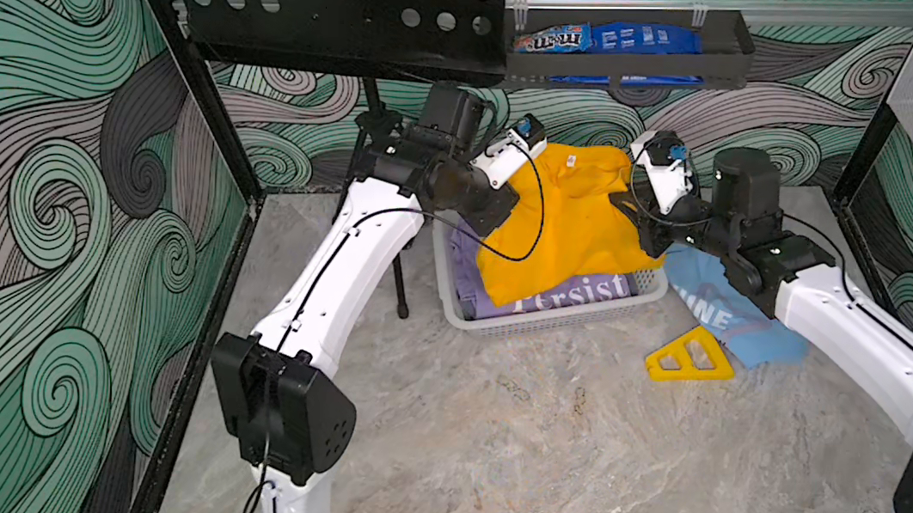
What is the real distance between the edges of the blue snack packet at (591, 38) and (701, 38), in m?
0.166
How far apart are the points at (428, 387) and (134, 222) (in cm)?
49.2
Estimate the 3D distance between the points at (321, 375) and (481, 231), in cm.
30.7
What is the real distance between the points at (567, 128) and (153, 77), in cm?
68.9
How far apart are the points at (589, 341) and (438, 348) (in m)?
0.245
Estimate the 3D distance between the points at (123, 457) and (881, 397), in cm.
95.3
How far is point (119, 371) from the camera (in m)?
0.874
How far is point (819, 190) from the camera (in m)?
1.255
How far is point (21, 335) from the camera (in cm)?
70.0
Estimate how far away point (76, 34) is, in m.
0.785
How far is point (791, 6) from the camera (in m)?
0.978
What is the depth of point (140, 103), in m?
0.924
